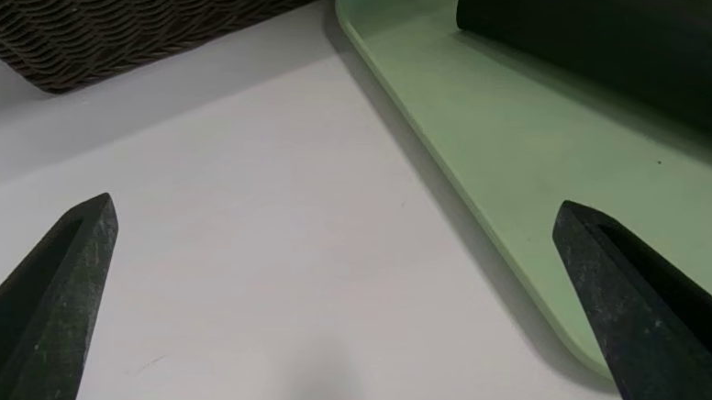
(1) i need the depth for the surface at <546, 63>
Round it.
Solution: 31 centimetres from the camera.
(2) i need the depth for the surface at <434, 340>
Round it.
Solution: 23 centimetres from the camera.
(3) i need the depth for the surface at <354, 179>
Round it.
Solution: 28 centimetres from the camera.
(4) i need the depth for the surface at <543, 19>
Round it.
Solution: 29 centimetres from the camera.
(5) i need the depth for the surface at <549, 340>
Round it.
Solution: 23 centimetres from the camera.
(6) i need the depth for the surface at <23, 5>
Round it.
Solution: 26 centimetres from the camera.
